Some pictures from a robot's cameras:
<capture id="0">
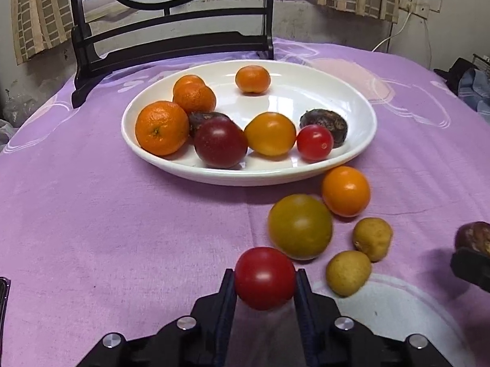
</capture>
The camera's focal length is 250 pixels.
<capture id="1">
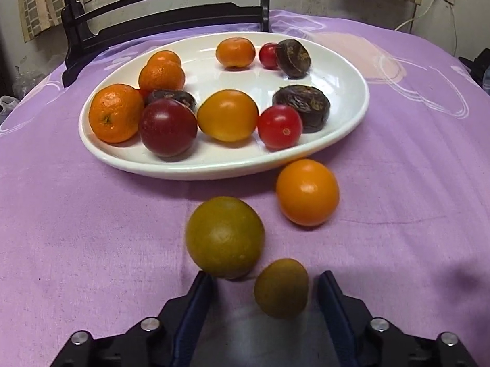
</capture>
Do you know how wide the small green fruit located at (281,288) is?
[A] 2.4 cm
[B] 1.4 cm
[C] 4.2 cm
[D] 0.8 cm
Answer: [A]
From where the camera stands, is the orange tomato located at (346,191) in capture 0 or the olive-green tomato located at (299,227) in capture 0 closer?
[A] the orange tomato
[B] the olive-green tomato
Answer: [B]
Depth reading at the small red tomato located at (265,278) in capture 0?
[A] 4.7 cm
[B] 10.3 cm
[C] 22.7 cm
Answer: [B]
